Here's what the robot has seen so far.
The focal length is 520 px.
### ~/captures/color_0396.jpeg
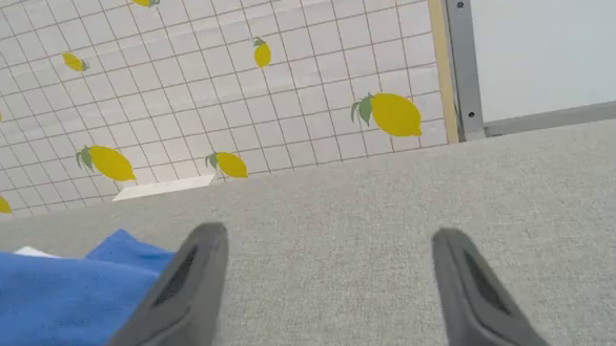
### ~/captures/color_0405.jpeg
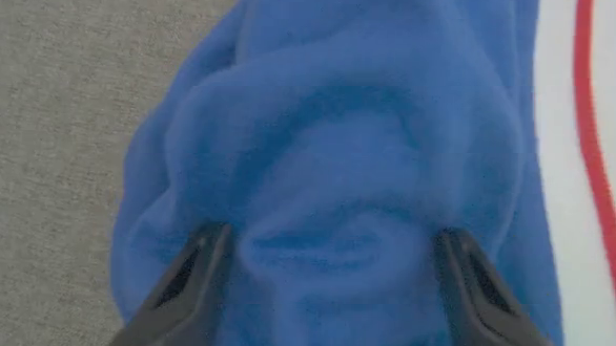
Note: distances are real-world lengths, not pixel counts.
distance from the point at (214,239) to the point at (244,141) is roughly 2.0 centimeters
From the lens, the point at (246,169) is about 10.3 centimeters away.
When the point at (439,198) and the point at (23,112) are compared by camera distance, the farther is the point at (23,112).
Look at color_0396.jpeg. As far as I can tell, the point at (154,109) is 99.2 centimeters from the camera.
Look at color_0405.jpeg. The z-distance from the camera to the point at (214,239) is 10.0 centimeters.
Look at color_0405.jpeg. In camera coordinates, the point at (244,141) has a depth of 10.0 centimeters.
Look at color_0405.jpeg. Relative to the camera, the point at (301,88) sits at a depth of 9.7 centimeters.
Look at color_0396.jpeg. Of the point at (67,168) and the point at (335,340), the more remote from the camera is the point at (67,168).
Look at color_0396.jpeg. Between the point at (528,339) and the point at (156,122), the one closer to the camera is the point at (528,339).
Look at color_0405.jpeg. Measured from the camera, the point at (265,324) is 9.8 centimeters away.
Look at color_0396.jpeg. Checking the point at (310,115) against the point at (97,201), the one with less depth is the point at (310,115).
